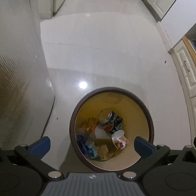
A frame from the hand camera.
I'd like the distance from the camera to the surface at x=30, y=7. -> Looks like 17.1 cm.
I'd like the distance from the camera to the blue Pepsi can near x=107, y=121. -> Looks like 45.9 cm.
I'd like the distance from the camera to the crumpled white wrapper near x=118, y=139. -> Looks like 43.9 cm.
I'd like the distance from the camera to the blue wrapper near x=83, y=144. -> Looks like 46.5 cm.
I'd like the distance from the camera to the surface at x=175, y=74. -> Looks like 90.7 cm.
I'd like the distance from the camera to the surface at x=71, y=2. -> Looks like 98.3 cm.
